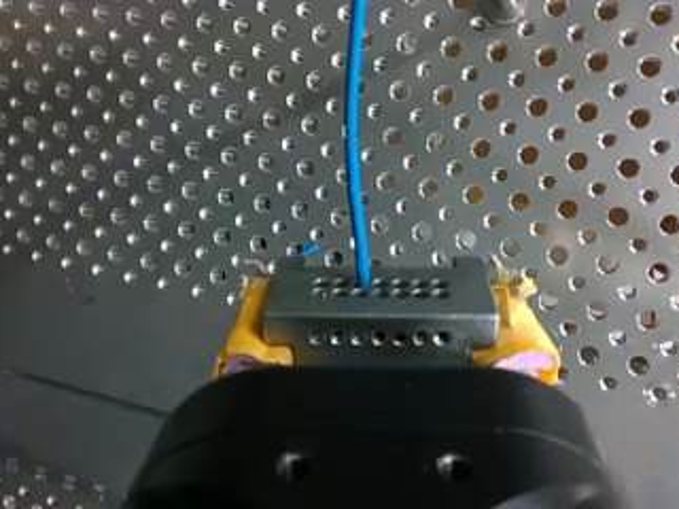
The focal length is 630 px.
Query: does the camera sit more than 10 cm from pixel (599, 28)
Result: yep
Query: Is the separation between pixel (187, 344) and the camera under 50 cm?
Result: yep
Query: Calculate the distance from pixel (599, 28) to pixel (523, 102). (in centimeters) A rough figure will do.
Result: Approximately 4 cm.
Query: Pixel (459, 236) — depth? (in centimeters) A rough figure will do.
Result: Close to 28 cm.
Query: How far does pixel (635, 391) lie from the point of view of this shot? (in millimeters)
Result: I'd estimate 262 mm.
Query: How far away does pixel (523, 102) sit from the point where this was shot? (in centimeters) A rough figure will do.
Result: It's about 27 cm away.
